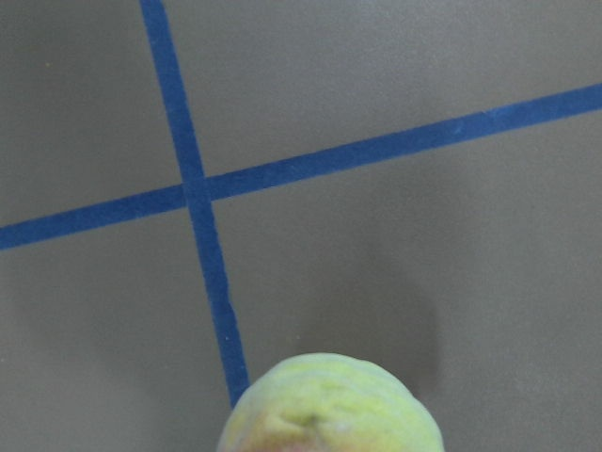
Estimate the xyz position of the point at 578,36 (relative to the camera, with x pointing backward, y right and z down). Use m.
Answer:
(-0.171, 0.110, -0.074)

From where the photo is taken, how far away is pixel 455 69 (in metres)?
0.175

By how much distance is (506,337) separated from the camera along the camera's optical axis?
0.574ft

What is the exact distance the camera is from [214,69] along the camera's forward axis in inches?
7.18

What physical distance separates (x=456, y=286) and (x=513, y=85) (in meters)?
0.084

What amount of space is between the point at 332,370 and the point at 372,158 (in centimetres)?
8.4

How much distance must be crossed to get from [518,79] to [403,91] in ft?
0.149

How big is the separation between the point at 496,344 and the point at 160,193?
5.99 inches

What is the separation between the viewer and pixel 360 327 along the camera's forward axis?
0.179 m

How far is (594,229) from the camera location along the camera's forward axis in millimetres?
172

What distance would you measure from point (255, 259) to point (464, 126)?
10.1 centimetres

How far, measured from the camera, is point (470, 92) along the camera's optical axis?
0.572ft

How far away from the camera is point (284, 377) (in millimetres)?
152

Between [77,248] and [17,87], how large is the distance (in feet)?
0.248

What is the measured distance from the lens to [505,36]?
0.173 m

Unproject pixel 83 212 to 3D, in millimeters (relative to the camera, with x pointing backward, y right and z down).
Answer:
(-188, -94, -5)

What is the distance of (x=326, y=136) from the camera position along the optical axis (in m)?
0.179

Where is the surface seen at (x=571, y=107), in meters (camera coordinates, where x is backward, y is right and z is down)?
(-0.172, 0.107, -0.046)
